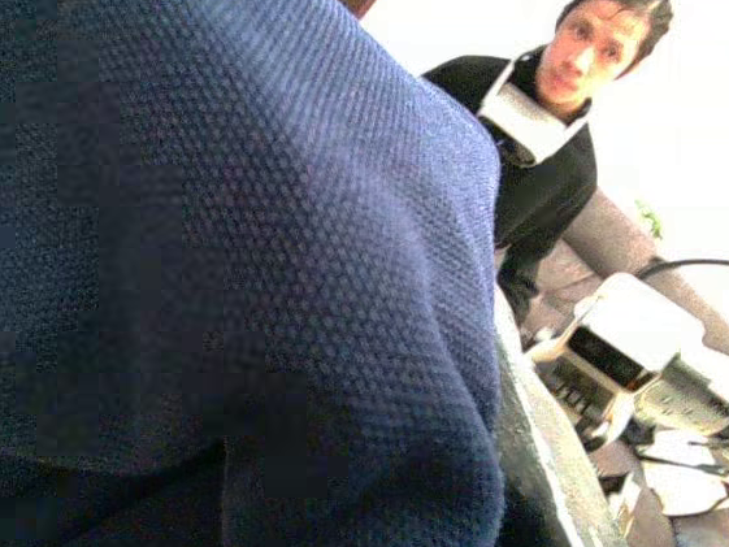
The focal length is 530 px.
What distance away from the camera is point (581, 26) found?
83.1 cm

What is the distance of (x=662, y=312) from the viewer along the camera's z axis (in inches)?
10.47

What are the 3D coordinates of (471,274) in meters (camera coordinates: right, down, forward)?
(0.013, 0.000, 0.062)

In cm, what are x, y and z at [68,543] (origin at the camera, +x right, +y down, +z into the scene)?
(-4.1, 3.8, 7.2)

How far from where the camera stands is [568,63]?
0.85 meters

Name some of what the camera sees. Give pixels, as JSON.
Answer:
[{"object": "person", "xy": [562, 181]}]

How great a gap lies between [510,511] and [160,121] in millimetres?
58

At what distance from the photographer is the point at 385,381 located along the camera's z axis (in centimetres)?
5.2

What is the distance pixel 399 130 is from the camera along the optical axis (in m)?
0.06

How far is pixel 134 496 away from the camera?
0.07 meters

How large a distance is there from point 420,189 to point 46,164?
1.68 inches

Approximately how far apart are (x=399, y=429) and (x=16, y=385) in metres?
0.04

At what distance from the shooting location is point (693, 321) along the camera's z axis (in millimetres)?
269

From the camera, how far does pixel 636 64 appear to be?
842 mm

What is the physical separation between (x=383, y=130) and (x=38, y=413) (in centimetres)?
5.2
